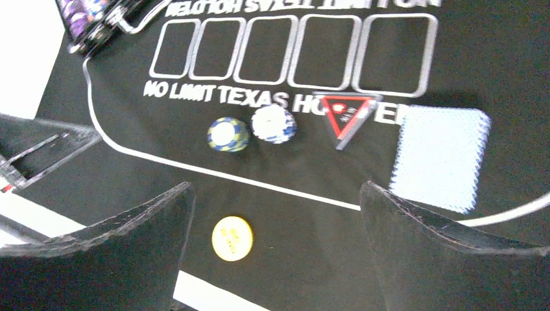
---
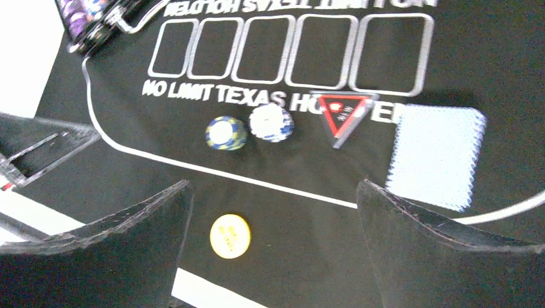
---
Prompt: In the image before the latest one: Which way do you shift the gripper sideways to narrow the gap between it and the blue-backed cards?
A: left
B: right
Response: B: right

